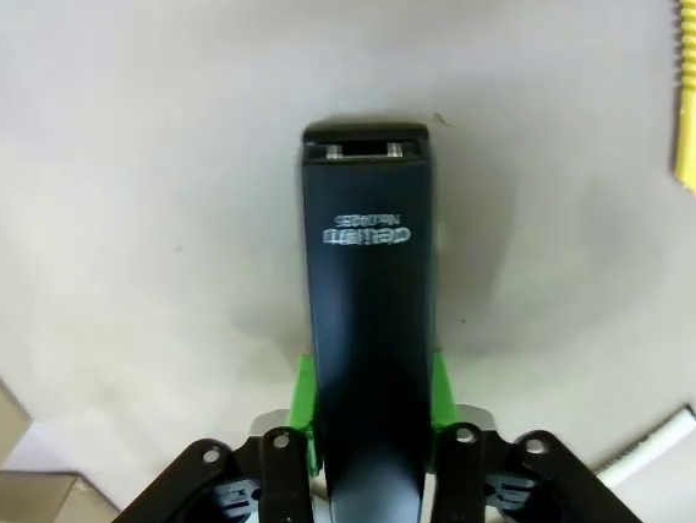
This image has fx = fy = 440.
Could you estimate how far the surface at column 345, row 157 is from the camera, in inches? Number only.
3.7
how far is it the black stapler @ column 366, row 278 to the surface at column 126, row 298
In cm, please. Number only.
9.7
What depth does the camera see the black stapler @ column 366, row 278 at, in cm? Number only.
9.9
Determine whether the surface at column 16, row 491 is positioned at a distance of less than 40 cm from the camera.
yes
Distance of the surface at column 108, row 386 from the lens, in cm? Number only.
16.9
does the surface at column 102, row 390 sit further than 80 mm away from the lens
yes
